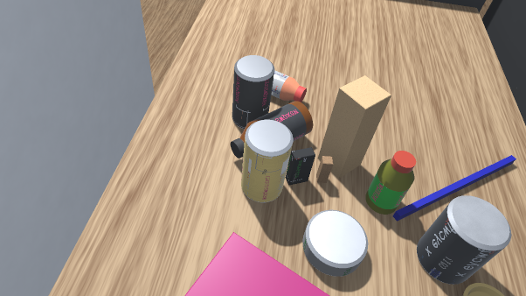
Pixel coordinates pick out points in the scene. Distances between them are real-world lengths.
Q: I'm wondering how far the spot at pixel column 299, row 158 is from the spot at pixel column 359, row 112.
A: 11.1 cm
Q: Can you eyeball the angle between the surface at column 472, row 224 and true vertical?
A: 90°
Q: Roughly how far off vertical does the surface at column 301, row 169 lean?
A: 0°
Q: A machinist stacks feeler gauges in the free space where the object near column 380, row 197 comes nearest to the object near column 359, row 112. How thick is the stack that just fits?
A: 4.2 cm
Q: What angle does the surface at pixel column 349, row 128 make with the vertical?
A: 0°
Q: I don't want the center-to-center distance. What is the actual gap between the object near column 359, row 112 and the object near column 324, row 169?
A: 1.3 cm
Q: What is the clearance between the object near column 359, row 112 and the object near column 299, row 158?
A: 4.0 cm
